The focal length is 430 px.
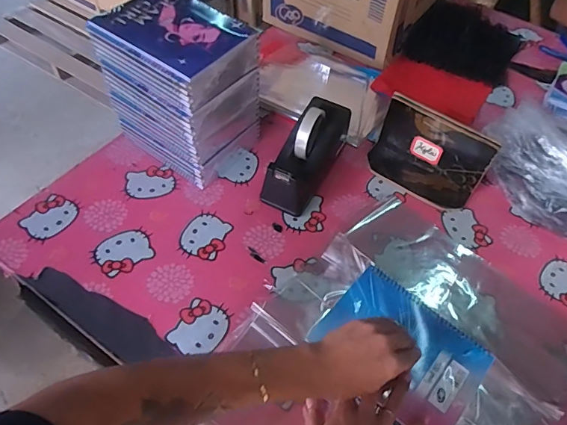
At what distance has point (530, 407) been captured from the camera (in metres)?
0.557

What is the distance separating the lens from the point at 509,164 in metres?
0.737

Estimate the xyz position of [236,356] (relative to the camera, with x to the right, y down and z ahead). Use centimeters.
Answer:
(-4.7, 14.6, 44.0)

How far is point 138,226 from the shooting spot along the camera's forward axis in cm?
71.5

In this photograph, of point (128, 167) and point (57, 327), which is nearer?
point (57, 327)

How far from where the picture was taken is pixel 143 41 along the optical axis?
0.626 metres

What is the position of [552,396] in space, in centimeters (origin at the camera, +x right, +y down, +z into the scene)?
(36.6, 25.0, 56.8)

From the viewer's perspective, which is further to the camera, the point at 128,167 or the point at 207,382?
the point at 128,167

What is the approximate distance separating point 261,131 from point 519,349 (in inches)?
22.68

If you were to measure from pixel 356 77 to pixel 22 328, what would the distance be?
4.539ft

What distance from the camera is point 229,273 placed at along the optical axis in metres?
0.668

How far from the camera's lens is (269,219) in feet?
2.385

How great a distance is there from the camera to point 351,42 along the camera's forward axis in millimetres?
986

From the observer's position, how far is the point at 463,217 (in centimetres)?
74.1

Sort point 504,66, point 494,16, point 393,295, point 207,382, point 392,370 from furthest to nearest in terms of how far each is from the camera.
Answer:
point 494,16 > point 504,66 > point 393,295 > point 392,370 > point 207,382

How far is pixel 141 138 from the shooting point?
0.785 metres

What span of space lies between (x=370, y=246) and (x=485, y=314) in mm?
203

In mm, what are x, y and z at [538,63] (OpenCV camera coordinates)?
(620, -361, 1016)

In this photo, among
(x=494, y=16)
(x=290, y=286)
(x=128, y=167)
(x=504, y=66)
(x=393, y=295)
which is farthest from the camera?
(x=494, y=16)

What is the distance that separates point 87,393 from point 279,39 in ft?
2.962

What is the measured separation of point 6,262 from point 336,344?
1.746 feet

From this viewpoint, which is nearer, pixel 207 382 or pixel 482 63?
pixel 207 382

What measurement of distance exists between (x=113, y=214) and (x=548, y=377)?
2.318 feet
